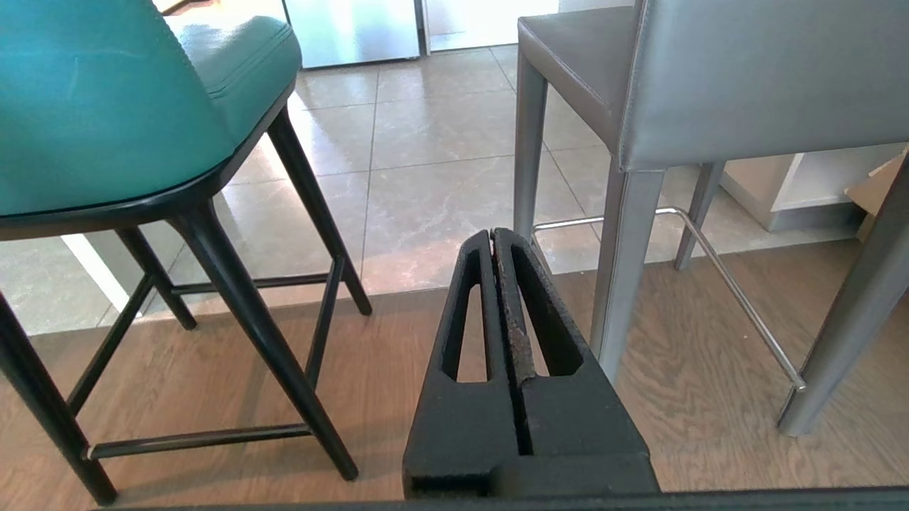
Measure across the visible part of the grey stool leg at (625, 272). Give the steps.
Actual size ≈ 4.6 cm
Edge pixels: (598, 266), (641, 276)
Size in pixels = sqrt((641 - 598)^2 + (276 - 266)^2) = 44 px
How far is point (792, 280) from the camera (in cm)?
103.0
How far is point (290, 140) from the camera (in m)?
0.710
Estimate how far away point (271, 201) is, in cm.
143.7
